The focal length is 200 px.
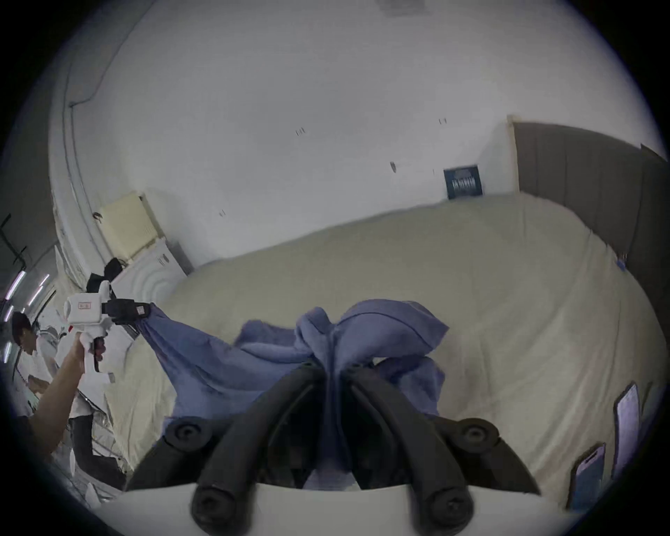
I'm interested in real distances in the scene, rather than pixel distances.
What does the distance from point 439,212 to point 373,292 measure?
18.30 inches

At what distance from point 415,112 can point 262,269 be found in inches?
36.16

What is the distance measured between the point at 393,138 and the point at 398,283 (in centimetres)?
63.7

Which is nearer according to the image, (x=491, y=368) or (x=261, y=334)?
(x=491, y=368)

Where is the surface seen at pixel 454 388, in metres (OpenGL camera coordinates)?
(0.167, -0.168, -0.211)

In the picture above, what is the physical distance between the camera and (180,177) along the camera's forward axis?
3.075 feet

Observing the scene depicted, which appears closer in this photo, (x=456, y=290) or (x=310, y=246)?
(x=456, y=290)

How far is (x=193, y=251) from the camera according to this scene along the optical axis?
1284mm

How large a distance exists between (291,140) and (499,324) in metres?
0.96

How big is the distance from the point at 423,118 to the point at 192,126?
1.20 metres

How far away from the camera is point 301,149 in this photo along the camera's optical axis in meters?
0.78

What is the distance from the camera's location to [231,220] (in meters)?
1.06

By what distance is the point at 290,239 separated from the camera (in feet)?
3.47

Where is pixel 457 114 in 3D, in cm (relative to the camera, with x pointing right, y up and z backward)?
(51.3, 64.4, -55.6)

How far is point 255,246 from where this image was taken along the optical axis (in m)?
1.13

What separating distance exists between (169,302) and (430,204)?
1.52 m

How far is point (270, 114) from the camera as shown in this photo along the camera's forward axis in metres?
0.69

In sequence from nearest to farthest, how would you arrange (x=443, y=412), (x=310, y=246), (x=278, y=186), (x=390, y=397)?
(x=390, y=397)
(x=443, y=412)
(x=310, y=246)
(x=278, y=186)

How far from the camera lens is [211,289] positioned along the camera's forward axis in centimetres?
80.6

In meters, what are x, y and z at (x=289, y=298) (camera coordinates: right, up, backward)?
(-0.125, -0.082, -0.536)

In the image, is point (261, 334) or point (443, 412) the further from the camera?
point (261, 334)

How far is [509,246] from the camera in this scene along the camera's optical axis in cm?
36.5

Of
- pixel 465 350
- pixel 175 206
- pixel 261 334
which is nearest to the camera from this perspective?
pixel 465 350
